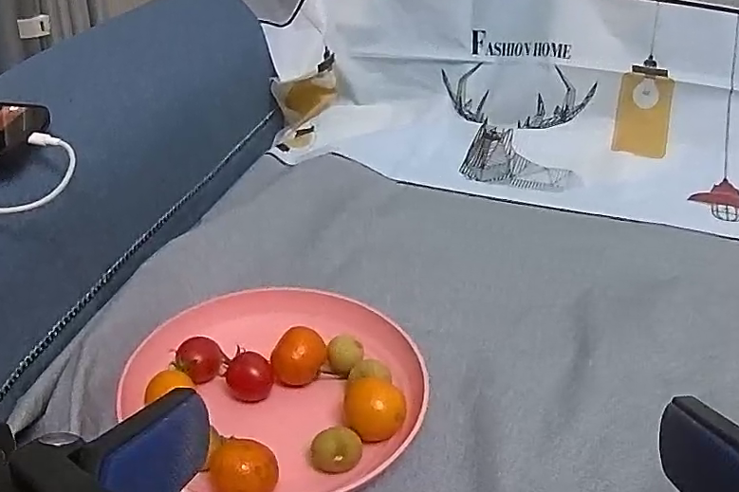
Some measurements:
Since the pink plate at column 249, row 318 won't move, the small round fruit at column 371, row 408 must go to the left in the image to meet it.
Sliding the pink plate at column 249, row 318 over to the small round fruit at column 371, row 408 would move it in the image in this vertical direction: down.
